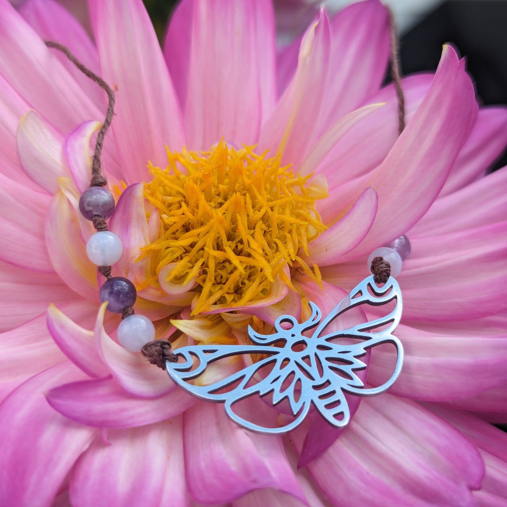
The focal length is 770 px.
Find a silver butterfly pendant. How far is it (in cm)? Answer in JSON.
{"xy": [300, 361], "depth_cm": 16.4}
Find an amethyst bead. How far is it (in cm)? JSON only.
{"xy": [118, 294], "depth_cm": 16.7}
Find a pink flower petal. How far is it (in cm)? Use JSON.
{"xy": [419, 158], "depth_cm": 17.7}
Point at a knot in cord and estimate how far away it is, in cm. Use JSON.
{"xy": [159, 353], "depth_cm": 16.4}
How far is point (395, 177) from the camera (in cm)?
18.0
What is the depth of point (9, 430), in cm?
15.2
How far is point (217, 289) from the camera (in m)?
0.177
